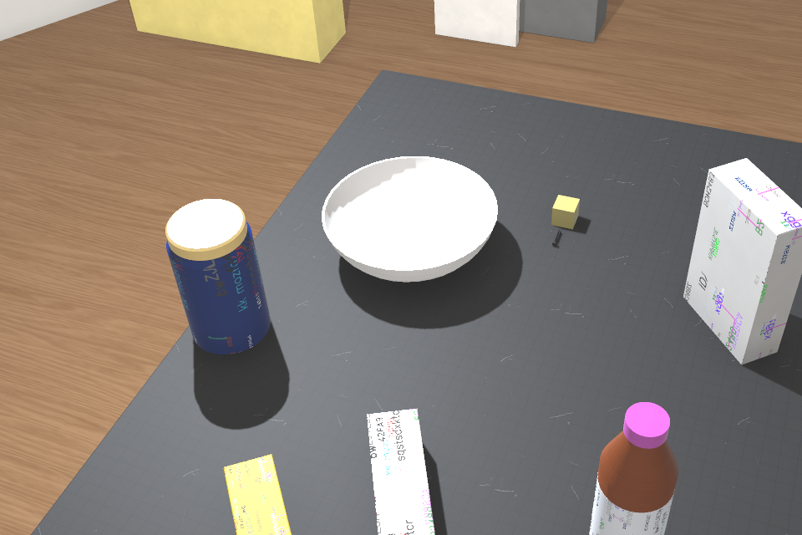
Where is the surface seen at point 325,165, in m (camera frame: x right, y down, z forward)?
(-0.092, -0.123, 1.185)

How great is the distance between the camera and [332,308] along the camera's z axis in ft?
3.311

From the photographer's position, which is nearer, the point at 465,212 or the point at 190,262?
the point at 190,262

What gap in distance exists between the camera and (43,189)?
273.9 centimetres

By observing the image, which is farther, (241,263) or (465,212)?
(465,212)

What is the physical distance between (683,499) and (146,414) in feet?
1.613

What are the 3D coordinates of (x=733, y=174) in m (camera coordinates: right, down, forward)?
(0.297, -0.083, 0.872)

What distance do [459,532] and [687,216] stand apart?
0.471 m

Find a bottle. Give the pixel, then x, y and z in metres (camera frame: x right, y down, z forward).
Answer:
(636, 476), at (0.163, 0.145, 0.679)

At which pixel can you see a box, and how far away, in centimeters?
(745,260), 86.6 centimeters

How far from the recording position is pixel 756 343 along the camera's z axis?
35.76 inches

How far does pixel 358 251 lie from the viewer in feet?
3.460

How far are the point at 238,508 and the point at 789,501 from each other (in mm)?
457

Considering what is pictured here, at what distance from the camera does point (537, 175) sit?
3.771 ft

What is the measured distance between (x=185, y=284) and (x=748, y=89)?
2.398 metres

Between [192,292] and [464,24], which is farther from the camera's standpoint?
[464,24]

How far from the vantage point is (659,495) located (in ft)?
2.245

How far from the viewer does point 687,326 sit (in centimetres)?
96.4

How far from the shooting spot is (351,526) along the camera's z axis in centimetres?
82.2
